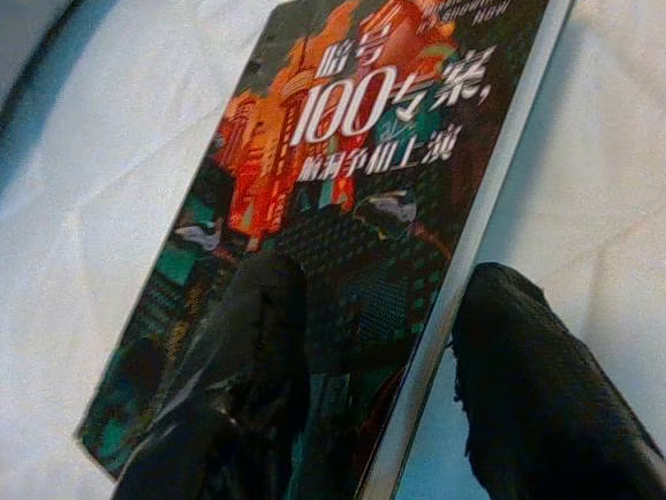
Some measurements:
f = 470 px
### distance the point at (508,349) and the book at (353,196)
Estimated: 6.9 cm.

### Which one is less deep in the scene, the point at (9,369) or the book at (353,196)?
The book at (353,196) is nearer the lens.

### Let me know whether the point at (110,391) is farther from the camera than 7.6 cm.
yes

### what depth is the point at (141,23) at
27.4 cm, roughly.

